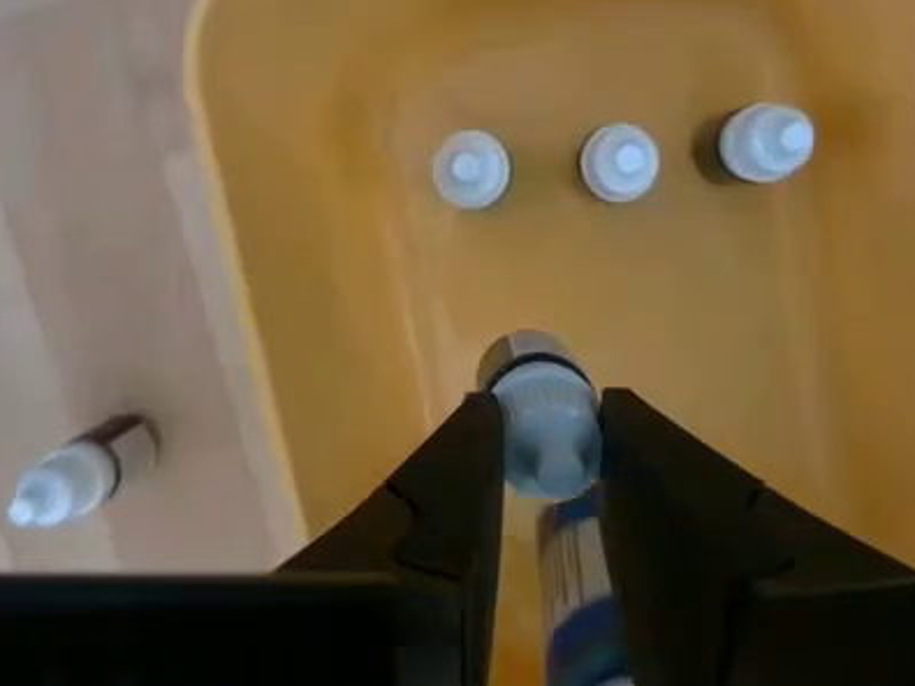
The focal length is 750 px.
(1) Reading the photo row by row from the bottom, which of the small bottle located at <79, 473> or the white cap located at <765, 144> would you reach first?
Solution: the small bottle
(2) To slide the white cap located at <765, 144> away from the small bottle located at <79, 473>, which way do I push it, right or left, from the camera's view?
Solution: right
(3) If a robot asked for the rightmost of the white cap located at <765, 144> and the small bottle located at <79, 473> picked the white cap located at <765, 144>, did it make a mistake?
Solution: no
